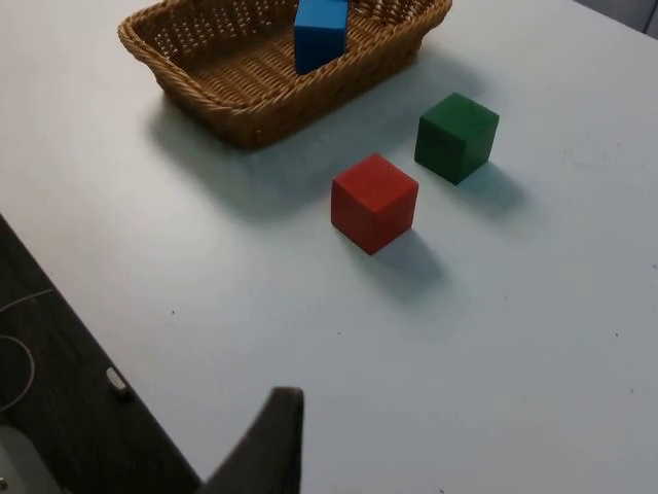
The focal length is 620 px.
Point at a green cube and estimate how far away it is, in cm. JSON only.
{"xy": [457, 136], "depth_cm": 52.3}
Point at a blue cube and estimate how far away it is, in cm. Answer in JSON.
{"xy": [320, 30], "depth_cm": 59.7}
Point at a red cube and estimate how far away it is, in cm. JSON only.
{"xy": [374, 202], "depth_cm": 47.1}
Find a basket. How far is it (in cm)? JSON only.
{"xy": [239, 115], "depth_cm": 51.5}
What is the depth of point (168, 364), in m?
0.43
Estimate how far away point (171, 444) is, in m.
0.40
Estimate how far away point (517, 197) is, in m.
0.55
